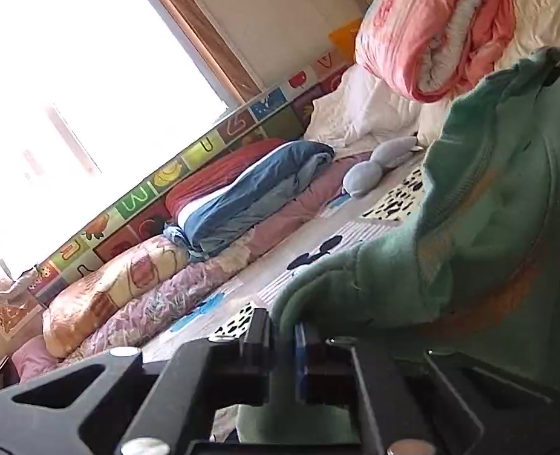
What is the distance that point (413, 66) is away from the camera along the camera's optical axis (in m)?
1.053

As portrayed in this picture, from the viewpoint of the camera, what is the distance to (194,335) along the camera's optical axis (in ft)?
3.789

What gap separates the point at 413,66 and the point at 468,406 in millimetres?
1116

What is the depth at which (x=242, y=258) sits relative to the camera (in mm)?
1411

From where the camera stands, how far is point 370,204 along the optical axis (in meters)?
1.164

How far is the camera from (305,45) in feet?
6.514

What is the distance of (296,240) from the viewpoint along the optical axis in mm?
1305

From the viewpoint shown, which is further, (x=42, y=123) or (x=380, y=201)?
(x=42, y=123)

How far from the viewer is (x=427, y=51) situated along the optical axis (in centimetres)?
104.5

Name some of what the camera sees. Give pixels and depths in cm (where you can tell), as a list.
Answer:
- pink duvet [452, 5]: 97.6 cm
- green sweatshirt [519, 211]

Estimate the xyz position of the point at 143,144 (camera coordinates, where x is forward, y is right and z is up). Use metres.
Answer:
(1.933, -0.613, 0.370)

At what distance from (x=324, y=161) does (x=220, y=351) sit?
1.443m

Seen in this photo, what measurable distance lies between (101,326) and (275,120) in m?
1.115

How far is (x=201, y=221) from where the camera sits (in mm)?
1457

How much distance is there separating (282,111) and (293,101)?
2.56 inches

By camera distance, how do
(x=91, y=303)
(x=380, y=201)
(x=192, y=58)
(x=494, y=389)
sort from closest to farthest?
1. (x=494, y=389)
2. (x=380, y=201)
3. (x=91, y=303)
4. (x=192, y=58)

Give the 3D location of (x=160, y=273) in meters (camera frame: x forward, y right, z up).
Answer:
(1.478, -0.401, -0.157)

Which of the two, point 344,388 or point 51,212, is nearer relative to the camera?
point 344,388
